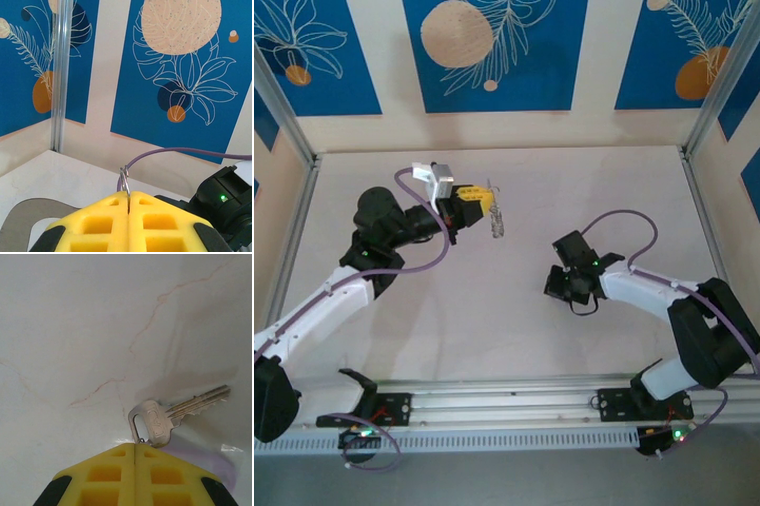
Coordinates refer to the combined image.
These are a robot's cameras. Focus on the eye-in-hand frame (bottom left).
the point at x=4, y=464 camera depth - 17.6 cm.
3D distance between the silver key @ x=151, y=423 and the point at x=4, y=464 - 14.2 cm.
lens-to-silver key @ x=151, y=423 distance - 10.8 cm.
